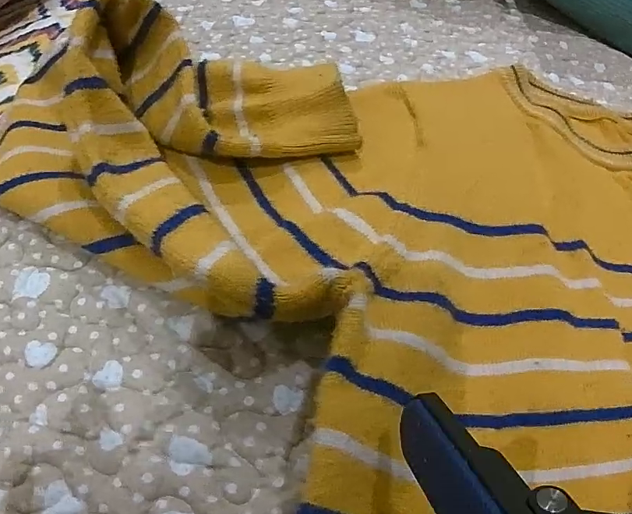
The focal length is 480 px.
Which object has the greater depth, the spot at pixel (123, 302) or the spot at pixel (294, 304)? the spot at pixel (123, 302)
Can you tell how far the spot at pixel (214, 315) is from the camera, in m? 0.183 m
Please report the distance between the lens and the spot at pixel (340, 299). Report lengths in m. 0.147 m
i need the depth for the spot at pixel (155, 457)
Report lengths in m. 0.144 m
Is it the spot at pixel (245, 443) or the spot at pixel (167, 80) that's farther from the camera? the spot at pixel (167, 80)
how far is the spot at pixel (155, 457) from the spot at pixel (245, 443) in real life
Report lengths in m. 0.031 m
